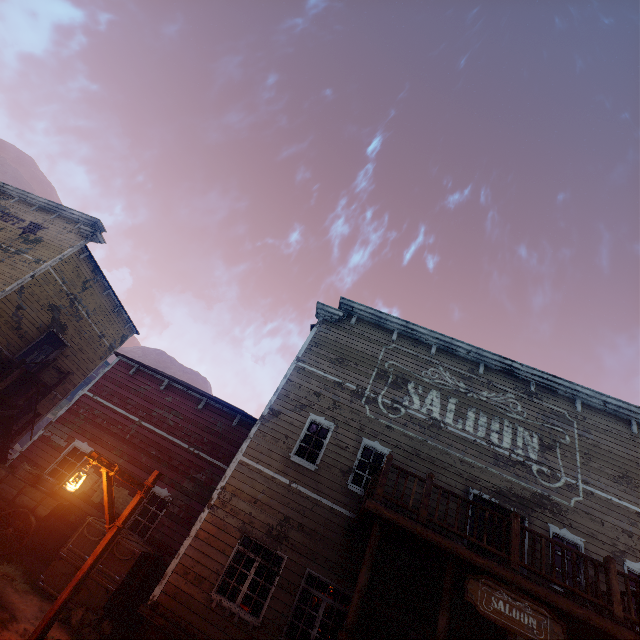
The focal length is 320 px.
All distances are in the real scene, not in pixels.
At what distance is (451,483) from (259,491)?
20.0 ft

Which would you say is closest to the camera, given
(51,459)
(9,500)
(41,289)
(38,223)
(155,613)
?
(155,613)

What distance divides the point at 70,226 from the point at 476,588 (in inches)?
944

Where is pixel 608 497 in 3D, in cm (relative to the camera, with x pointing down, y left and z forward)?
(573, -932, 1034)

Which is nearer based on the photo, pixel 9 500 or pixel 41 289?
pixel 9 500

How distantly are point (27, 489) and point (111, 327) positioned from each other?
13.7 m

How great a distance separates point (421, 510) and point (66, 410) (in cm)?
1483

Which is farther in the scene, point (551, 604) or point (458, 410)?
point (458, 410)

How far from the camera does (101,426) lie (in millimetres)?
13492

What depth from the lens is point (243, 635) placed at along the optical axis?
776cm

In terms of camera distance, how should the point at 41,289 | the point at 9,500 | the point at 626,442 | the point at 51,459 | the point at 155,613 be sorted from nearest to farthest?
the point at 155,613, the point at 9,500, the point at 626,442, the point at 51,459, the point at 41,289

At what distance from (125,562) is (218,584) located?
3040mm

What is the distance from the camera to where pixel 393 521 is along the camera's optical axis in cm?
665

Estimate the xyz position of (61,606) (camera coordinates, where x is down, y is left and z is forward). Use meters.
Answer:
(5.12, 4.62, 5.72)

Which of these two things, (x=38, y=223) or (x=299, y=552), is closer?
(x=299, y=552)

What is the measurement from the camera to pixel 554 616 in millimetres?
5871

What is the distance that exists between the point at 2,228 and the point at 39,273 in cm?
501

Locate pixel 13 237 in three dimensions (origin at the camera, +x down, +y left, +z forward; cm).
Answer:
(-456, 1694, 1769)

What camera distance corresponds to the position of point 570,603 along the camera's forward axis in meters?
6.01

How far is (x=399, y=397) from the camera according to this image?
477 inches

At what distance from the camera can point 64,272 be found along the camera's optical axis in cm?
1744

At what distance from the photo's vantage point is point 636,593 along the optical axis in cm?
684

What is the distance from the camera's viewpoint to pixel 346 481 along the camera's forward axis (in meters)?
10.1
